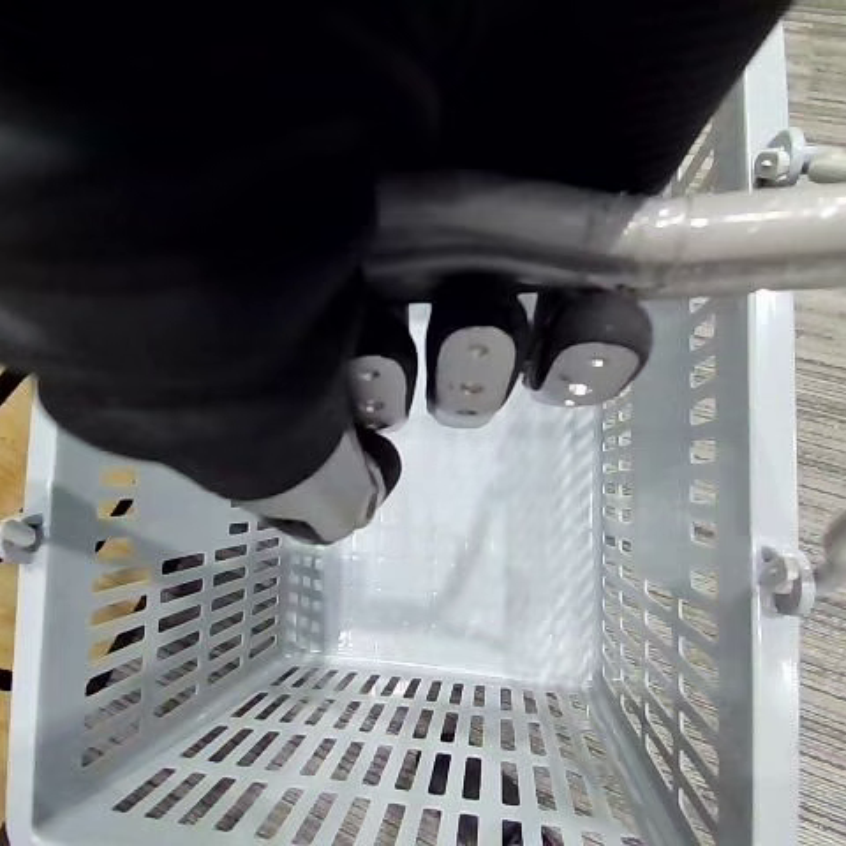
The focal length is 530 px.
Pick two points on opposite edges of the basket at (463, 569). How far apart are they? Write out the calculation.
Actual size: about 28.1 cm
Edges: (22, 569), (760, 569)
Size in pixels = 760 - 22 = 738 px
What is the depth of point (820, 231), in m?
0.064
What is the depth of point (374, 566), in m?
0.398
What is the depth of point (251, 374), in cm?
6.0
